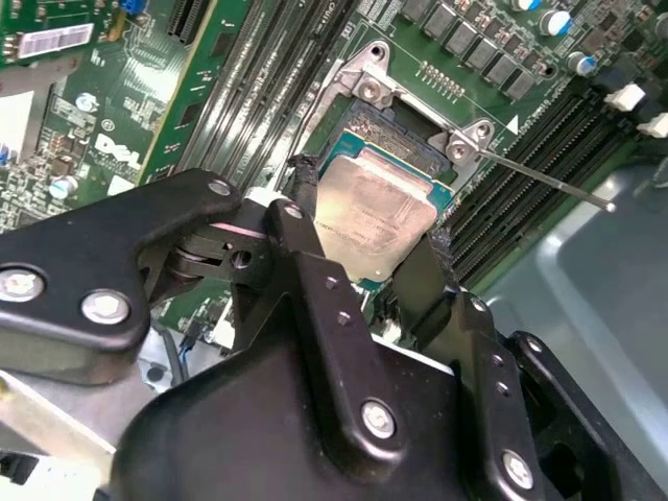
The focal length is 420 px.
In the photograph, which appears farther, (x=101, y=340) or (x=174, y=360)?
(x=174, y=360)

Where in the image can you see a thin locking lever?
[544,179]

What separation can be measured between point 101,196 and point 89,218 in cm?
14.5

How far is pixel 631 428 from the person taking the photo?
0.435 ft

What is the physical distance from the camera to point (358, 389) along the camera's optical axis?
0.07 metres

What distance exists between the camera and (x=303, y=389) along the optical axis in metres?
0.07

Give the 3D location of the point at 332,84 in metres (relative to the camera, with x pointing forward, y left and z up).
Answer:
(0.167, 0.000, 0.067)

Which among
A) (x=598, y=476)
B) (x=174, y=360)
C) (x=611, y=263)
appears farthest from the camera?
(x=174, y=360)

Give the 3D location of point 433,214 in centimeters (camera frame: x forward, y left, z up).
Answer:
(14.4, -3.5, 1.2)

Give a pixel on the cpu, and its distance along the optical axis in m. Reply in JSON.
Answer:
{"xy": [382, 210], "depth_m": 0.142}

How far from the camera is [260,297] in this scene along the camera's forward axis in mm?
100

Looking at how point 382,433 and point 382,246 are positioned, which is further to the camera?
point 382,246

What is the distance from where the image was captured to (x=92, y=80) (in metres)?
0.17

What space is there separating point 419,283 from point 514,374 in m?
0.05

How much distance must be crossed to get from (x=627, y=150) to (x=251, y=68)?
0.17 meters

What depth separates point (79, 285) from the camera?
6.2cm

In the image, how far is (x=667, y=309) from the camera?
0.469 feet

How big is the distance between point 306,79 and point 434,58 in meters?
0.05

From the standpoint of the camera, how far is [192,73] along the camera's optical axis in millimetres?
142
